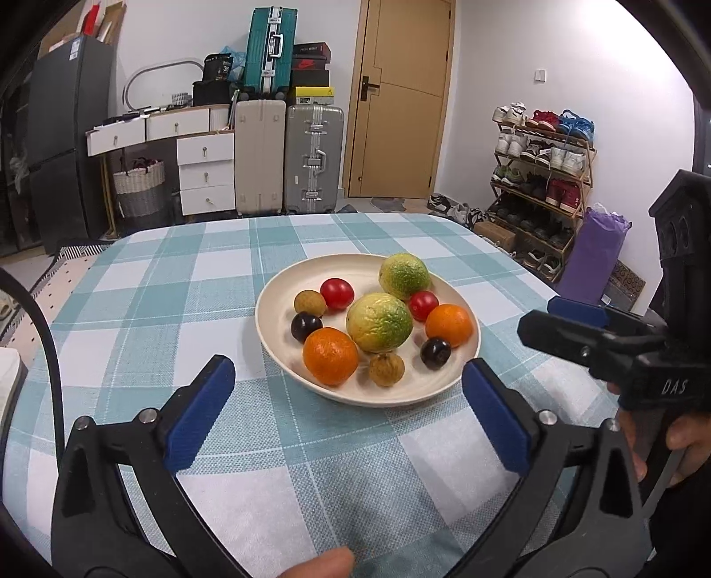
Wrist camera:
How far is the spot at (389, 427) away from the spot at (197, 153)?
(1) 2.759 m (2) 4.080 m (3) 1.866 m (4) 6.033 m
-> (3)
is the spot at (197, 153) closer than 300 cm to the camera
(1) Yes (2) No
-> (1)
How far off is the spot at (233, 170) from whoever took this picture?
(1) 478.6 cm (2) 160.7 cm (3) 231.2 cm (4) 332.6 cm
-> (2)
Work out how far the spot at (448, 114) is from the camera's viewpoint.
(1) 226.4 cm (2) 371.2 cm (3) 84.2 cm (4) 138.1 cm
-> (1)
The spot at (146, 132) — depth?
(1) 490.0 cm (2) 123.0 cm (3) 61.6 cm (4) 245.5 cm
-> (2)
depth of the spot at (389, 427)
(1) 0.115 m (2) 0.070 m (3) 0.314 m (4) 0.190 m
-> (4)
